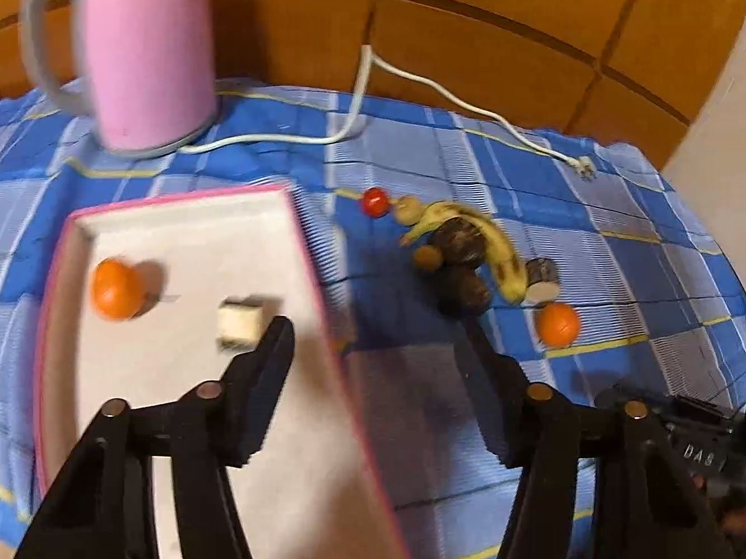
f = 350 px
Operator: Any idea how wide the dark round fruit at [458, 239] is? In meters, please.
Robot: Probably around 0.046 meters.
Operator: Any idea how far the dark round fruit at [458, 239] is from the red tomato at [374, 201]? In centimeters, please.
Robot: They're about 7.7 centimeters apart.
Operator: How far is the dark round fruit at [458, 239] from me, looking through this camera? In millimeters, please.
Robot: I'd say 278 millimeters.
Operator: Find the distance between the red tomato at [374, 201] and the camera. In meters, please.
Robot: Around 0.292 meters.
